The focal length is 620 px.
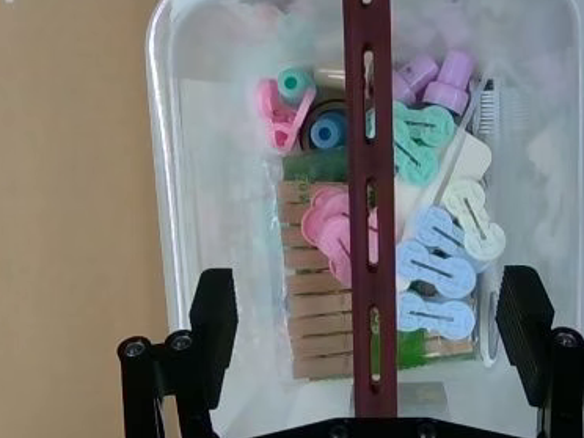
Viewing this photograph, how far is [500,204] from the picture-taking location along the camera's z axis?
0.404m

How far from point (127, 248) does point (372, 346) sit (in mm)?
301

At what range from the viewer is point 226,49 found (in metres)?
0.333

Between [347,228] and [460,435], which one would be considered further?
[347,228]

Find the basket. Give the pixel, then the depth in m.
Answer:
(184, 113), 0.291 m

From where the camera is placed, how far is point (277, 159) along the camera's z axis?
0.408 metres

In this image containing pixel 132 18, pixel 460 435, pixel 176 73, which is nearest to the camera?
pixel 460 435

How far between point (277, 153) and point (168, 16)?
5.79 inches

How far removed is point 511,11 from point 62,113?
34.7 cm

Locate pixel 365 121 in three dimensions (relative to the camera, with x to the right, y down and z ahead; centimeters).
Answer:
(2.9, -3.8, 23.9)

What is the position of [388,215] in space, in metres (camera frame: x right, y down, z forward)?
(0.038, -0.001, 0.243)

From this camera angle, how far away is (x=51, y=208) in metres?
0.503

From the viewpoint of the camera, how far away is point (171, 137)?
282 millimetres

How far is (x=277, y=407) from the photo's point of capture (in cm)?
41.5

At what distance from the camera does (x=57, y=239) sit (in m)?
0.506

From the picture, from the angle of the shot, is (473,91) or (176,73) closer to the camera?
(176,73)

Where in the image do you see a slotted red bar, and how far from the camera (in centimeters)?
(363, 35), 23.0 centimeters

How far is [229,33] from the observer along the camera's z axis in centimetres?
32.2

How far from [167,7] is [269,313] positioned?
221 millimetres
